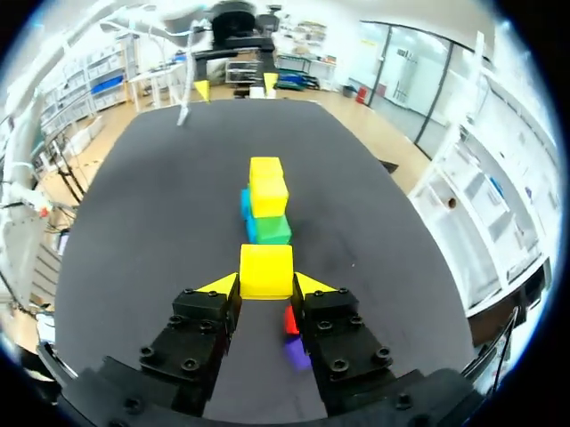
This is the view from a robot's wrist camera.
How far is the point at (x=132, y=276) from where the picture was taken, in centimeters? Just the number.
17.6
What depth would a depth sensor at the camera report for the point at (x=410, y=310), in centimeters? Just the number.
18.2
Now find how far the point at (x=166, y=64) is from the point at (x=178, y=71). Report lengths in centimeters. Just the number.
58.7
